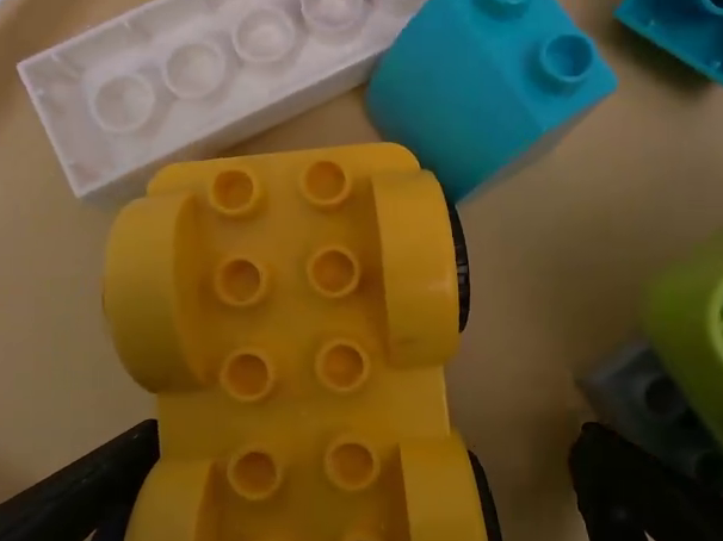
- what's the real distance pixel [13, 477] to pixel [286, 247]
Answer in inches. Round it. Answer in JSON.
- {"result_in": 3}
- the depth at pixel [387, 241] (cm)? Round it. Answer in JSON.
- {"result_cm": 7}
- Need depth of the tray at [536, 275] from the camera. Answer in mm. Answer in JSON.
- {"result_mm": 105}
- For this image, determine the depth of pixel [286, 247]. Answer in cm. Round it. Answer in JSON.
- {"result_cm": 7}
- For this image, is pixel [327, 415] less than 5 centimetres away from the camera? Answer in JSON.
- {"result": false}
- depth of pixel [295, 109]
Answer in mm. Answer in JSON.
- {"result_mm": 103}
